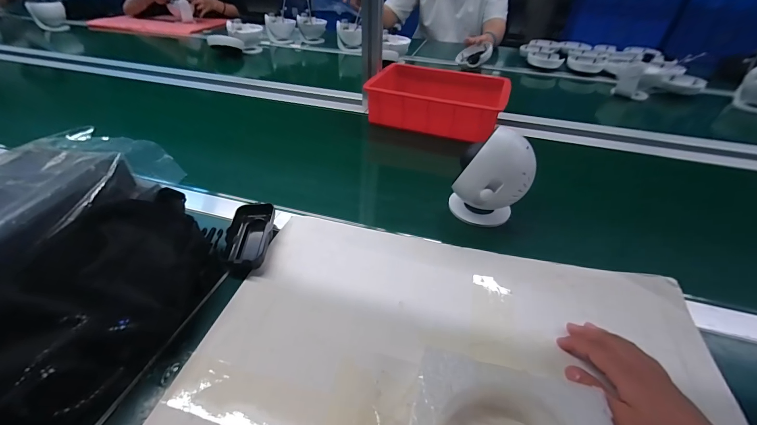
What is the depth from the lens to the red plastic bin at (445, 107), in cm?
72.1
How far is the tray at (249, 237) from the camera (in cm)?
42.1
